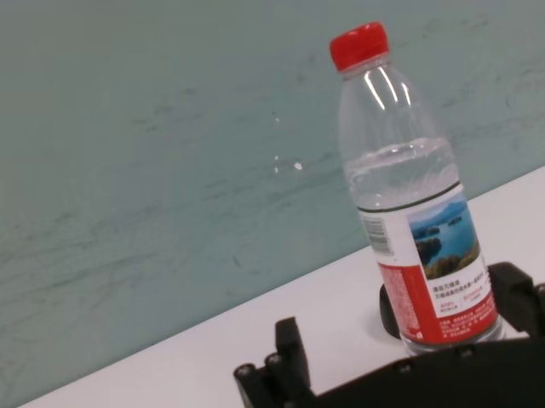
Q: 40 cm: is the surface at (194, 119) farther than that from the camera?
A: Yes.
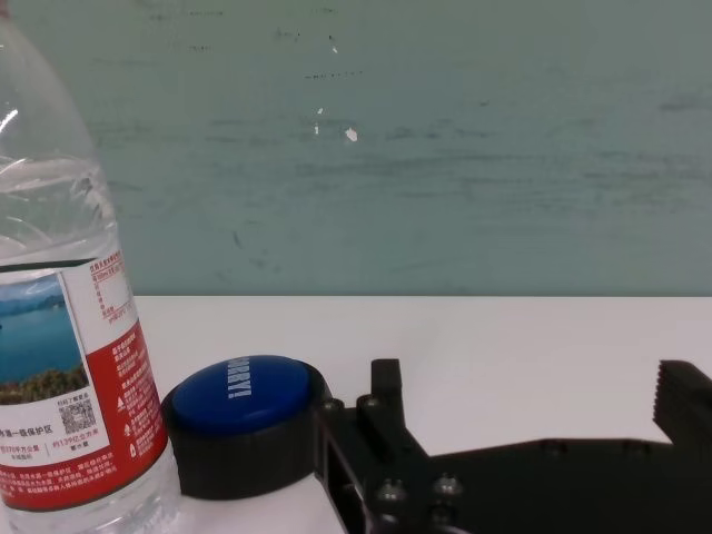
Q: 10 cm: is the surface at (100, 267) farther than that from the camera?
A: Yes.
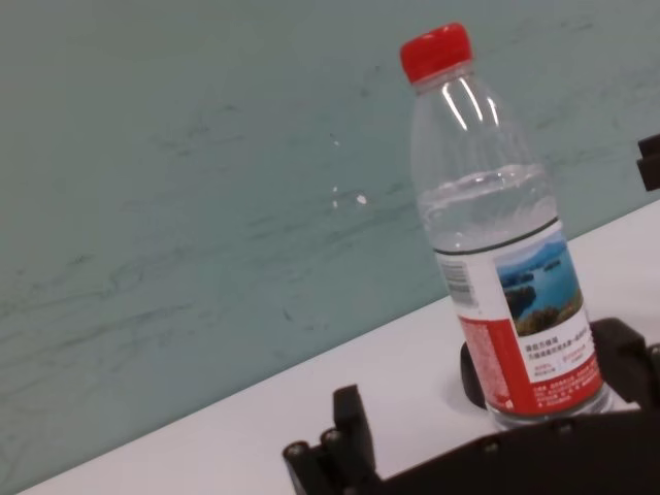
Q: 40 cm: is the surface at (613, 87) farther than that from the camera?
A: Yes.
